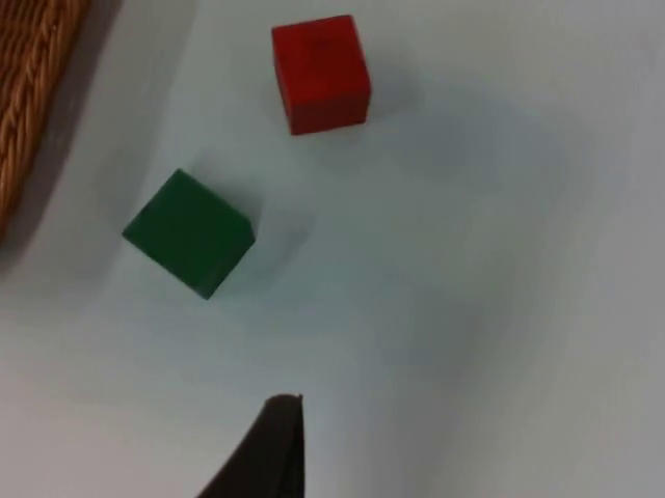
The distance from the camera to pixel (566, 470) is 37 centimetres.
The distance of the green cube at (189, 232) from the red cube at (321, 72) is about 12 centimetres.
Going straight from pixel (407, 270) to pixel (543, 169) covers 11 centimetres.
The camera sees the green cube at (189, 232) at a depth of 34 centimetres.
Relative to the camera, the red cube at (321, 72) sits at a depth of 37 centimetres.
From the lens, pixel (548, 204) is about 41 centimetres away.
From the viewpoint of this photo, pixel (415, 326) is 39 centimetres away.
